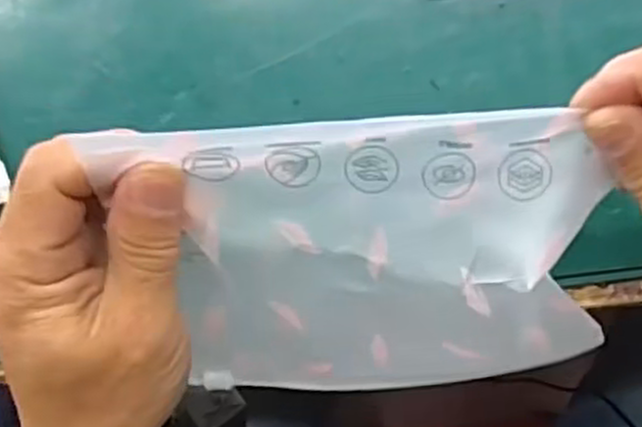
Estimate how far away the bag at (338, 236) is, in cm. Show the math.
Opposite edges: (93, 187), (601, 159)
True span ≈ 19.3 cm
Apparent span = √((601 - 93)² + (187 - 159)²) = 509 px
Focal length ≈ 770 px
Depth = focal length · true span / apparent span = 770 · 19.3 / 509 = 29.2 cm
